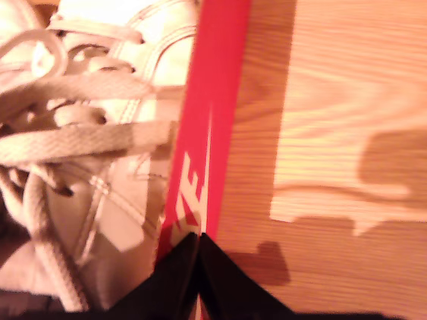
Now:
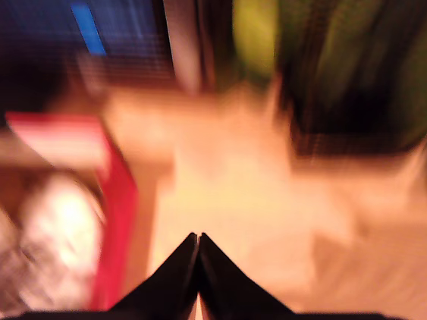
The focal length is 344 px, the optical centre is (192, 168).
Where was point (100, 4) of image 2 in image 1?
out of view
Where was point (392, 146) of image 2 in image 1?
out of view
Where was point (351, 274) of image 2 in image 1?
out of view
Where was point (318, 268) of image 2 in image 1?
out of view
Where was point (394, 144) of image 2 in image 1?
out of view
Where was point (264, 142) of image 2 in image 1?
out of view
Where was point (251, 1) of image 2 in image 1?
out of view
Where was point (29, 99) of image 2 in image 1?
out of view
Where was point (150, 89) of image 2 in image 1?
out of view
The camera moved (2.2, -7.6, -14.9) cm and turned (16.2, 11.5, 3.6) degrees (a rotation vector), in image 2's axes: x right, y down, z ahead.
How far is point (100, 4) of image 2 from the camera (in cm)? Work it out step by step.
Match in image 1: out of view, so can't triangulate
Depth by eye ≈ 27.3 cm
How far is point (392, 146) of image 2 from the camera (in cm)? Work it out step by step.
Match in image 1: out of view, so can't triangulate
Depth by eye ≈ 35.5 cm
